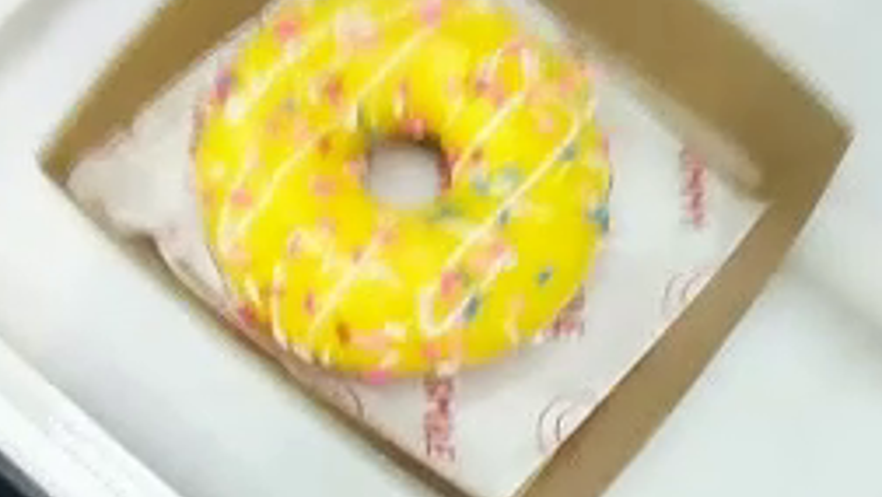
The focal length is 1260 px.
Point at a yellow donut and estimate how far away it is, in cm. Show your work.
Position in the image: (362, 285)
Endpoints: (201, 198), (608, 153)
Span in pixels = sqrt((608 - 201)**2 + (198 - 153)**2) = 409 px
Physical span ~ 9.0 cm
Distance = focal length * physical span / span in pixels = 1260 * 9.0 / 409 = 27.7 cm
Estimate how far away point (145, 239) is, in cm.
28.1
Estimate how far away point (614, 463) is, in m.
0.28
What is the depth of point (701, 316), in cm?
28.9
